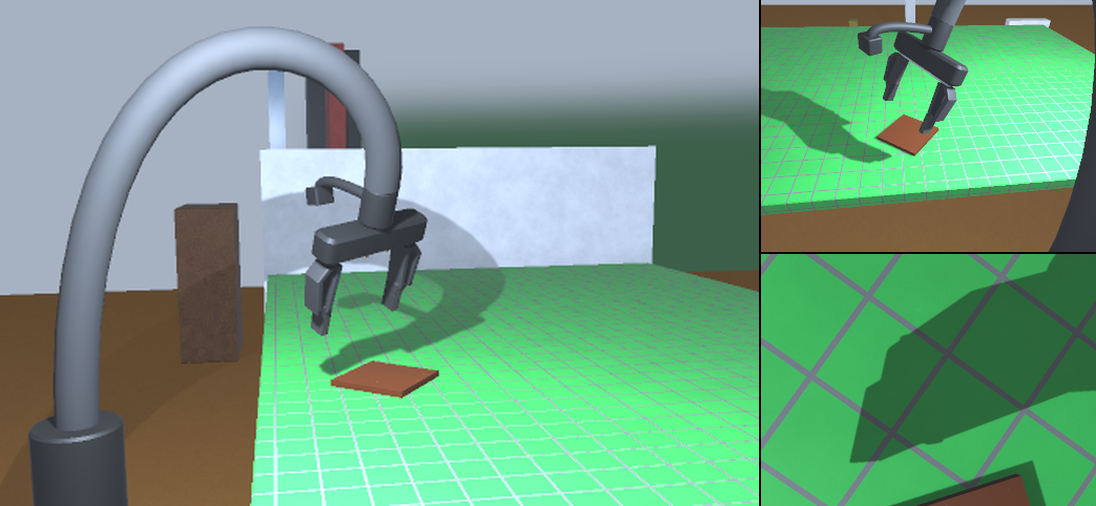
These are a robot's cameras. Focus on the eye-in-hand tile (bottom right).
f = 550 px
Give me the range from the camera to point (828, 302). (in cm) Approximately 22.5 cm.
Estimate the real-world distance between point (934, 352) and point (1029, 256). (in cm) Approximately 5.8 cm.
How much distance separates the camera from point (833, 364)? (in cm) Approximately 22.4 cm.
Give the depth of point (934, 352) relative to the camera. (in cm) Approximately 22.9 cm.
